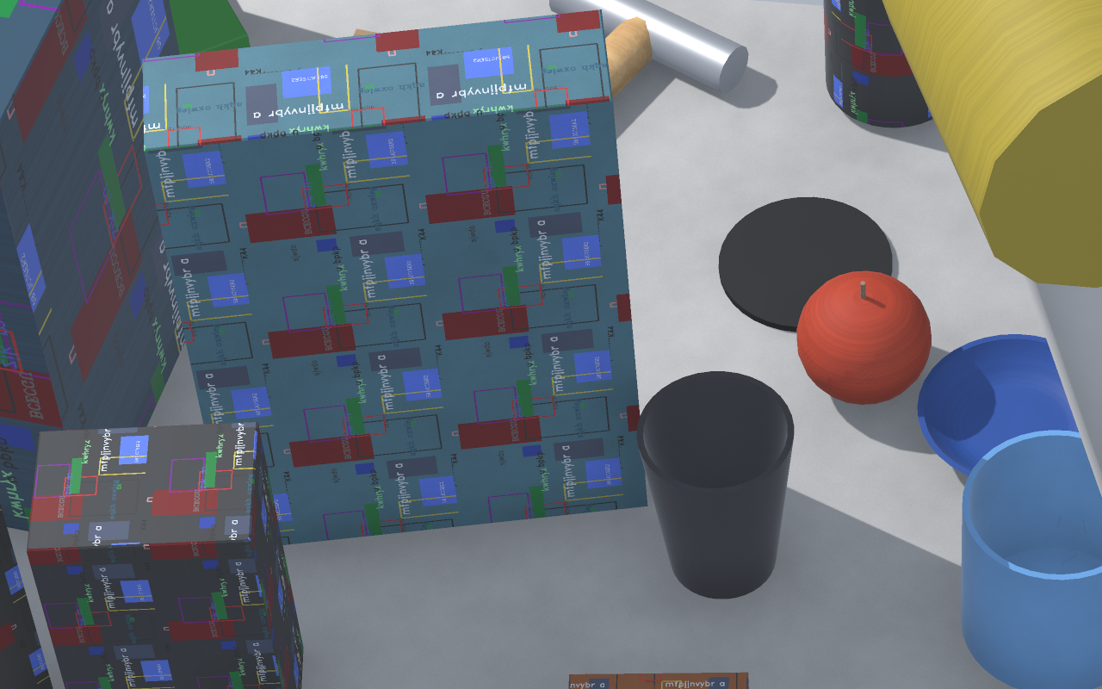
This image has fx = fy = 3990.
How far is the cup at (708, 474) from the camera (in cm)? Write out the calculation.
True size ≈ 10.8 cm
Endpoints: (692, 591), (724, 371)
Size in the image = √((724 − 692)² + (591 − 371)²) = 222 px
Depth = focal length × true size / size in the image = 3990 × 10.8 / 222 = 194.1 cm
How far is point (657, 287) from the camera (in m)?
1.997
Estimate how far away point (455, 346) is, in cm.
180.7
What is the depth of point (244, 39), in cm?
208.8
